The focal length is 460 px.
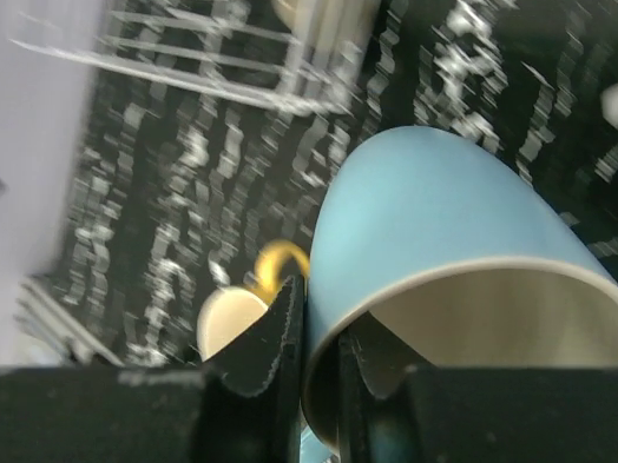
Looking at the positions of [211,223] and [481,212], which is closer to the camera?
[481,212]

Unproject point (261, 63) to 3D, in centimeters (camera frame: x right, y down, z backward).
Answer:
(-4.7, -16.8, -45.8)

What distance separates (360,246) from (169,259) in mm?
470

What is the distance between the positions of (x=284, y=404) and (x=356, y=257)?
4.1 centimetres

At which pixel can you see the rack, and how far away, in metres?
(178, 46), 0.529 metres

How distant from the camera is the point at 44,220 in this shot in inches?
28.48

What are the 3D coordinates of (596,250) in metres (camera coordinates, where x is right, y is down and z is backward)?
(0.190, 0.012, -0.296)

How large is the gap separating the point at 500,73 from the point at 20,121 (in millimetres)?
633

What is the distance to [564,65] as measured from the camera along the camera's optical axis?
12.03 inches

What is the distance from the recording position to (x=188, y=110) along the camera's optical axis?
1.708ft

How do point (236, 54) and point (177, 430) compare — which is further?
point (236, 54)

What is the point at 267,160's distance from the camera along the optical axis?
456 millimetres

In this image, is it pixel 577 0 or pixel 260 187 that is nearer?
pixel 577 0

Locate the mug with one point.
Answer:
[451, 223]

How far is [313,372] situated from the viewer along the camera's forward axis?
10.5 cm

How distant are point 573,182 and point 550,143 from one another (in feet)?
0.10

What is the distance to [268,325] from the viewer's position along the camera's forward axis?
3.97 inches

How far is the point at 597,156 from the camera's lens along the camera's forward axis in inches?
11.62

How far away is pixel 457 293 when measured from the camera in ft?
0.55
